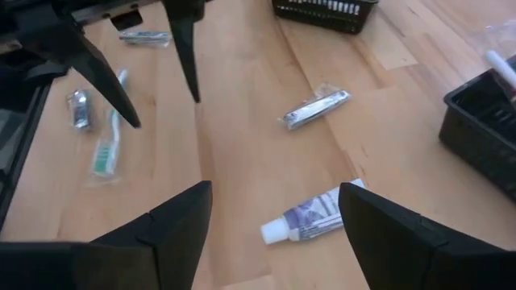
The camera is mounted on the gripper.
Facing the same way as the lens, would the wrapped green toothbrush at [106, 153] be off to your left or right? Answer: left
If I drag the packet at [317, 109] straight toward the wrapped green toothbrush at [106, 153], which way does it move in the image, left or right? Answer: left
